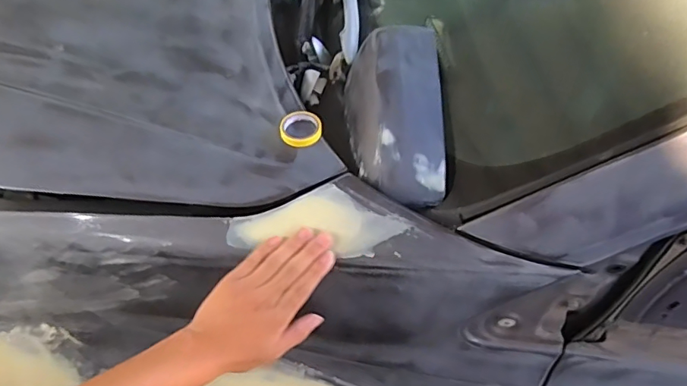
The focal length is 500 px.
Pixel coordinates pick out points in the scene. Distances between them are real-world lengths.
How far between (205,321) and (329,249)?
0.478 feet

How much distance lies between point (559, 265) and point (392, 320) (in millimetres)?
181

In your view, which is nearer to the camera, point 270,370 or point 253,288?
point 253,288

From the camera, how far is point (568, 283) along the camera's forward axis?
0.488 m

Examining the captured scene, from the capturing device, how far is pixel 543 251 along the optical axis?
0.480m

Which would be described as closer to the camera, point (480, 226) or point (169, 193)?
point (480, 226)

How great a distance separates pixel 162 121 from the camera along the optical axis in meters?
0.608

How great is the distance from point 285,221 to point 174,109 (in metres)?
0.220

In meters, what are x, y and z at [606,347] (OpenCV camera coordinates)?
(0.287, 0.169, 0.540)

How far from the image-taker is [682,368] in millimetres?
537

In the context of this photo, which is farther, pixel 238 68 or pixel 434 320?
pixel 238 68

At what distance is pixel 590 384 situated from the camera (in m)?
0.547

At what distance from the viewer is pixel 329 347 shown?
0.574 m

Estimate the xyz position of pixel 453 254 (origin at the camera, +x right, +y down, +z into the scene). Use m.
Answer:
(0.110, 0.062, 0.498)

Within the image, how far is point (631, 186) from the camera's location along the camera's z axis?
0.442 meters

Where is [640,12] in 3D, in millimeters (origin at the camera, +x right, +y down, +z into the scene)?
(301, -183, 507)

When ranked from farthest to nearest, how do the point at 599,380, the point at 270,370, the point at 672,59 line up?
the point at 270,370 > the point at 599,380 > the point at 672,59

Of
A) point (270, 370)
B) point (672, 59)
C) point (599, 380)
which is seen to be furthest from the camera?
point (270, 370)

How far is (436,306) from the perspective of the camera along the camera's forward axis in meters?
0.521

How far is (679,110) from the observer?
456 mm

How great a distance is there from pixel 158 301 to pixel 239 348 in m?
0.150

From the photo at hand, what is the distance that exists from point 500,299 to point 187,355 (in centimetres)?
31.4

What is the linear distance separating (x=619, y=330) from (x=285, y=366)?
15.14 inches
